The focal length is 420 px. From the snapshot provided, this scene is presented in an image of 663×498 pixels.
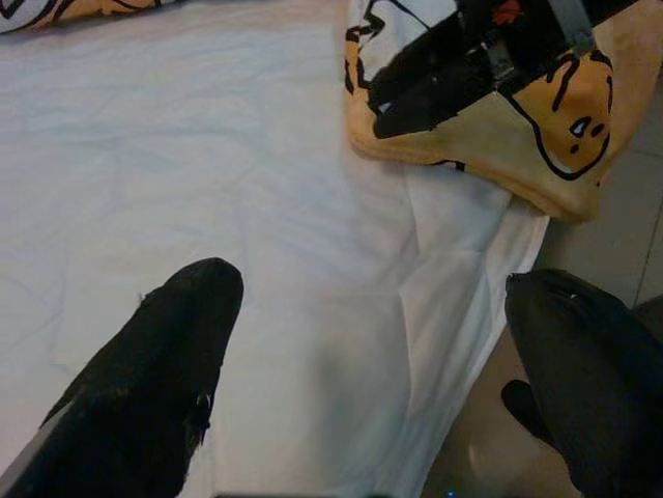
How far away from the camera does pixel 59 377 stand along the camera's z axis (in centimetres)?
24.3

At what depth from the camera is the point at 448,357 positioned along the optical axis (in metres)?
0.296

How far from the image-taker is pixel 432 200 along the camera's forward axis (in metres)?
0.300

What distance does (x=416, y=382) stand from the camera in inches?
10.72

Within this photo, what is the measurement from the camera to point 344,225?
0.927 ft

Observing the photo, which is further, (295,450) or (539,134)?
(539,134)

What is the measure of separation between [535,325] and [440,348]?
0.673 ft

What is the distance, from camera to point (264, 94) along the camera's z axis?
0.341m

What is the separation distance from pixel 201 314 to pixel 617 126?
1.417ft

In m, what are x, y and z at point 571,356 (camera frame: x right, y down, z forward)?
(0.043, 0.019, 0.077)

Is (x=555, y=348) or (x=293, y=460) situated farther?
(x=293, y=460)

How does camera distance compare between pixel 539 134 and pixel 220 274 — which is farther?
pixel 539 134

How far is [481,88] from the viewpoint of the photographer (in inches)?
8.20

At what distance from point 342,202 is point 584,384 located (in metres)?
0.227

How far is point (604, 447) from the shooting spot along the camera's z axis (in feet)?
0.222

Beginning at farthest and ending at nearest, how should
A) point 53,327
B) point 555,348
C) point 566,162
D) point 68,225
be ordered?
point 566,162, point 68,225, point 53,327, point 555,348

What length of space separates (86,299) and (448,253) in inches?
9.35

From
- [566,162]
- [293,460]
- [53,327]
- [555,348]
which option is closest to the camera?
[555,348]

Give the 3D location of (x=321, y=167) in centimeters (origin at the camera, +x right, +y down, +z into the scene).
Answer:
(-1.0, -5.9, 30.2)

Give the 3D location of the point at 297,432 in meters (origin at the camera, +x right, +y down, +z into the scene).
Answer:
(-0.020, 0.097, 0.229)

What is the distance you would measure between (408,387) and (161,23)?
1.320ft

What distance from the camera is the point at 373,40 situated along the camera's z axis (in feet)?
1.004

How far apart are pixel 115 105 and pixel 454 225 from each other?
29.6 cm
